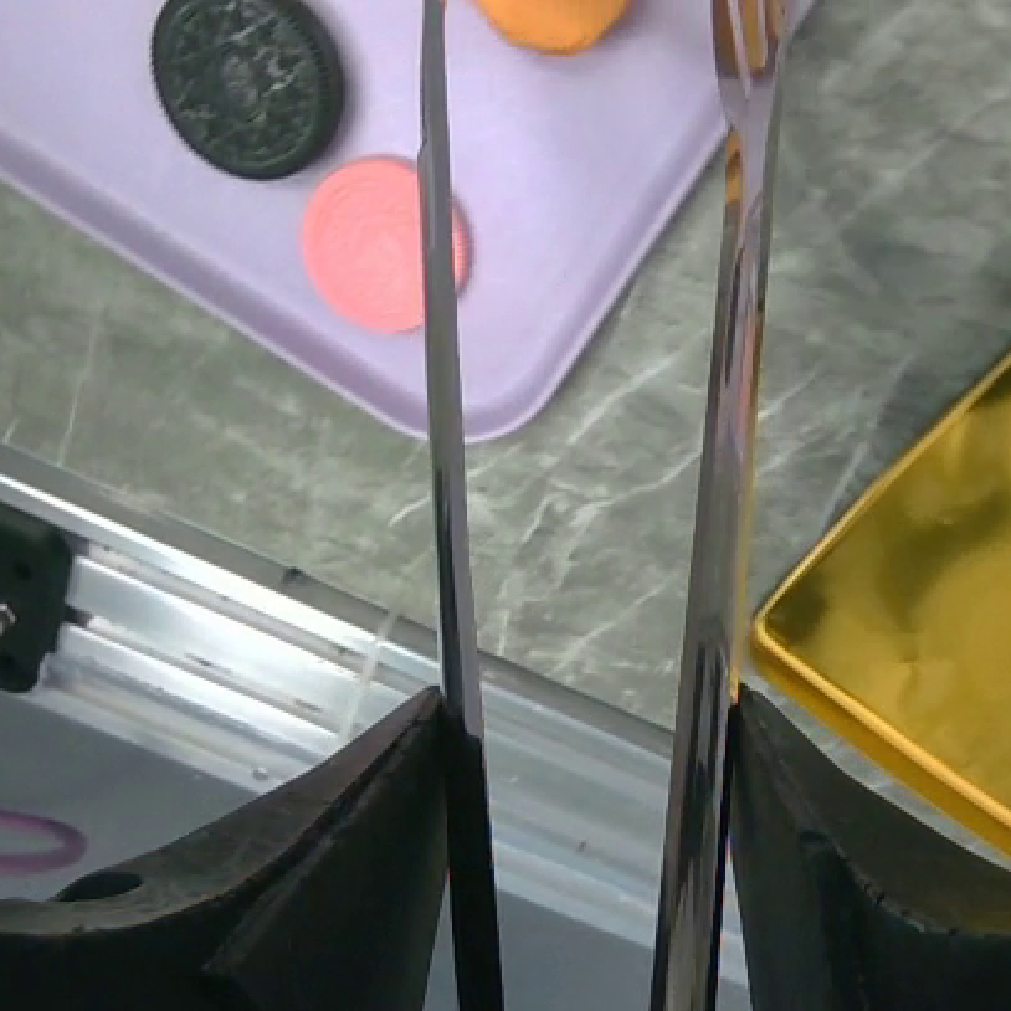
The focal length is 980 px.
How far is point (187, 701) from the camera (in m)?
0.352
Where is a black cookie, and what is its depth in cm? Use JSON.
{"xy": [249, 80], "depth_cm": 23.7}
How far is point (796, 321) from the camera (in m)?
0.269
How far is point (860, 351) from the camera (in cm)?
27.2
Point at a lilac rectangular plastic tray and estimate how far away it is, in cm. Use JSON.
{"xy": [575, 150], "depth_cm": 24.9}
